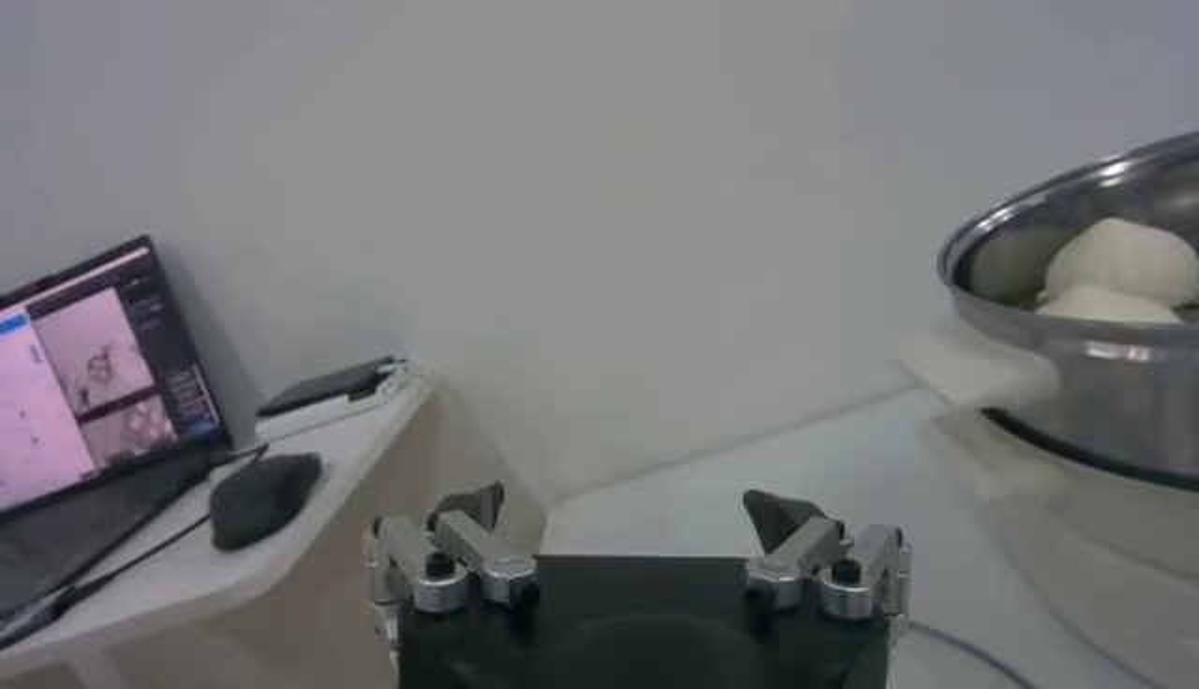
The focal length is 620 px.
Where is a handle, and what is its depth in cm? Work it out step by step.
Location: (984, 373)
Edge pixels: (909, 342), (1036, 398)
Size in pixels = √((1036 - 909)² + (398 - 342)²) = 139 px
Physical size ≈ 7.2 cm
Depth = focal length · physical size / size in pixels = 620 · 7.2 / 139 = 32.1 cm
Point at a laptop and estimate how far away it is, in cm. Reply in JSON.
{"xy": [115, 429], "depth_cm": 70.0}
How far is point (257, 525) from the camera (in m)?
0.42
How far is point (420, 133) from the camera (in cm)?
62.4
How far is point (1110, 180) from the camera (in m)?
0.40
